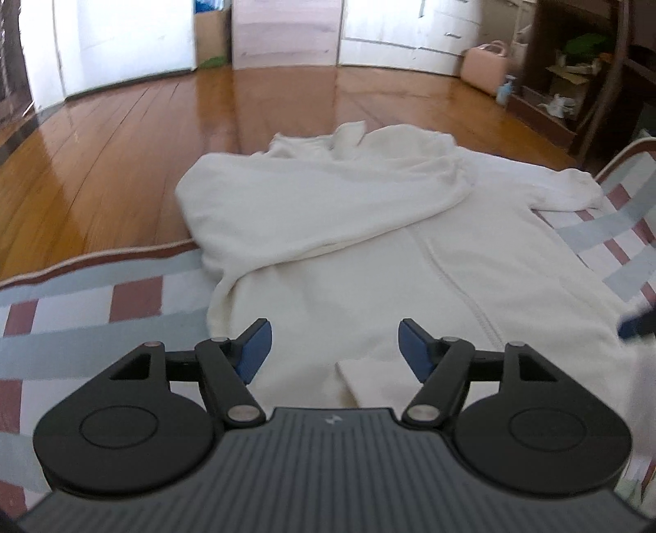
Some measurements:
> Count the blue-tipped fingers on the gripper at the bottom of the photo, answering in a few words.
Two blue-tipped fingers.
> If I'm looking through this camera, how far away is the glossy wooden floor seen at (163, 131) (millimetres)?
622
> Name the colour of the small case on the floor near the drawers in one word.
Pink
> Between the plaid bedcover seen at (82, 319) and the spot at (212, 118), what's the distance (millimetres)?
595
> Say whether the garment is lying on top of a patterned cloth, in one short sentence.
Yes, the garment is lying on a patterned cloth.
